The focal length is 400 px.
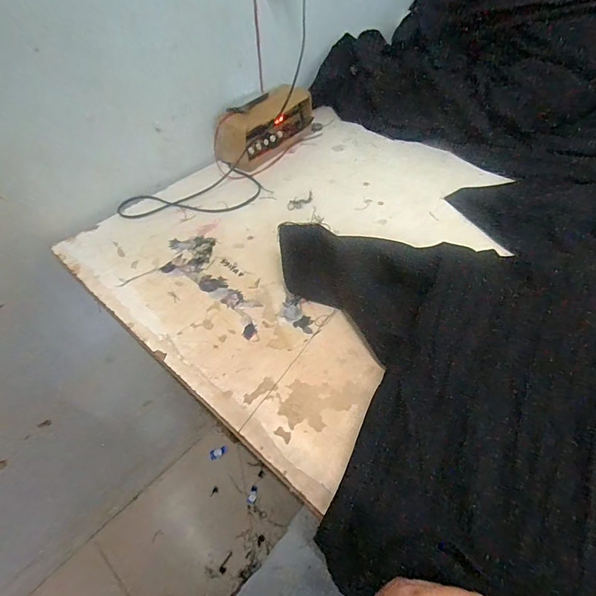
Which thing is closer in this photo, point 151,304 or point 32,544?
point 151,304

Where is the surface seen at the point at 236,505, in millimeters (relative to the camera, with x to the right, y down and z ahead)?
(-162, 540, 1040)

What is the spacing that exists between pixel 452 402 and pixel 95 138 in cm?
56.8

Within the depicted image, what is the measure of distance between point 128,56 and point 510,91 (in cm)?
59.0

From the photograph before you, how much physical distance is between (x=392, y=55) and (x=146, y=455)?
1076 millimetres

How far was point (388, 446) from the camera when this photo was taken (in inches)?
13.39

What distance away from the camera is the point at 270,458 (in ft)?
1.223

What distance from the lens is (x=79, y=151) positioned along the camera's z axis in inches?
21.69

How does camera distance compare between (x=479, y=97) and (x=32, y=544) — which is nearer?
(x=479, y=97)

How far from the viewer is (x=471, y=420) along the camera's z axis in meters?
0.339

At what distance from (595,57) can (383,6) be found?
59.2cm

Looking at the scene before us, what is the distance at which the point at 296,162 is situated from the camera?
0.721 m

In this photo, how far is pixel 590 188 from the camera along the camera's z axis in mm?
559

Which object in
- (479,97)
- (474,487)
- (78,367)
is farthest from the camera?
(78,367)

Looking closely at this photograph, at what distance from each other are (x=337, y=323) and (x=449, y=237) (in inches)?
8.45

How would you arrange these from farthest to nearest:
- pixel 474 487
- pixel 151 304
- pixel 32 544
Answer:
pixel 32 544 → pixel 151 304 → pixel 474 487

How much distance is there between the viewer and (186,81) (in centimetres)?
64.3

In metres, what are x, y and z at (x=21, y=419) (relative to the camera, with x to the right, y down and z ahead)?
(-0.500, 0.220, 0.721)

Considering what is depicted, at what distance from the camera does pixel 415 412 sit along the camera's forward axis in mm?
351

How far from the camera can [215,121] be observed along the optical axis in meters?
0.709

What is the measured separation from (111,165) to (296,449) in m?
0.506

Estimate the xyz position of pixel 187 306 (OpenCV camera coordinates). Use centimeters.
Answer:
(-14.0, 1.0, 50.7)
